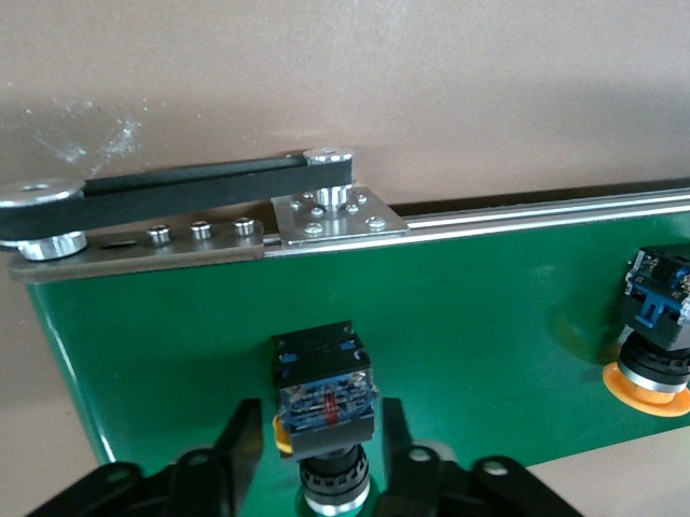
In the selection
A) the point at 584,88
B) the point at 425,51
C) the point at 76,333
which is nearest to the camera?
the point at 76,333

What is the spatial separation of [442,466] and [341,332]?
0.06 meters

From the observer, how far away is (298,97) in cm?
19.4

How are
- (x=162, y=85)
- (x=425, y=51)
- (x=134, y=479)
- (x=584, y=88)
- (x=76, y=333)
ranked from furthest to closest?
1. (x=584, y=88)
2. (x=425, y=51)
3. (x=162, y=85)
4. (x=76, y=333)
5. (x=134, y=479)

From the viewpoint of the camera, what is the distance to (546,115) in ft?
0.75

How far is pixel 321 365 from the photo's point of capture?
15.1cm

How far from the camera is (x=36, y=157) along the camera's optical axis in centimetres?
17.7

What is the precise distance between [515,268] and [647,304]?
0.07 meters

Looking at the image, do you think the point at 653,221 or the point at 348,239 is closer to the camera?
the point at 348,239

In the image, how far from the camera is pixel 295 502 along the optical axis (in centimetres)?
19.7

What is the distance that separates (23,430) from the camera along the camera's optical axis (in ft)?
0.76

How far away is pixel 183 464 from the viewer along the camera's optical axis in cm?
11.3

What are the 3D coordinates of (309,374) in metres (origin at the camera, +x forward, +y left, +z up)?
(0.148, 0.014, -0.039)

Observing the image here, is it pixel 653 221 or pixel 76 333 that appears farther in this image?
pixel 653 221

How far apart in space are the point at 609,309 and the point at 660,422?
0.11 meters

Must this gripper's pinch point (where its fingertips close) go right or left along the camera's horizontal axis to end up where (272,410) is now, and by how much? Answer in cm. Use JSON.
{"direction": "left", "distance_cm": 2.2}

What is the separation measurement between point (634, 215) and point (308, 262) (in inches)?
5.75

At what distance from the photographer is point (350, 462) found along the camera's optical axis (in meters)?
0.16

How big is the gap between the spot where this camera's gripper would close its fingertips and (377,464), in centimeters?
5.7

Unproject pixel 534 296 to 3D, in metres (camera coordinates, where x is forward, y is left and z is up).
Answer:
(0.186, -0.083, -0.015)

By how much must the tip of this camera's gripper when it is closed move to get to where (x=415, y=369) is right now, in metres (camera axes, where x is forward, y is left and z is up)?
(0.022, -0.040, 0.015)

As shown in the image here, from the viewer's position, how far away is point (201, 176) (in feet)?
0.53

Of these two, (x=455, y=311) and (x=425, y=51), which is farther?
(x=425, y=51)

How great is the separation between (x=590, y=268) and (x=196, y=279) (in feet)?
0.55

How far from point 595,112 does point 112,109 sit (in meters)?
0.25

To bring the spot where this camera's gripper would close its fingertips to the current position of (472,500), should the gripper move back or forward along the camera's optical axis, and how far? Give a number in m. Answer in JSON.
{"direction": "back", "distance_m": 0.061}

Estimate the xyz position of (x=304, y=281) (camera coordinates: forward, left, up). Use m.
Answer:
(0.155, 0.016, -0.007)
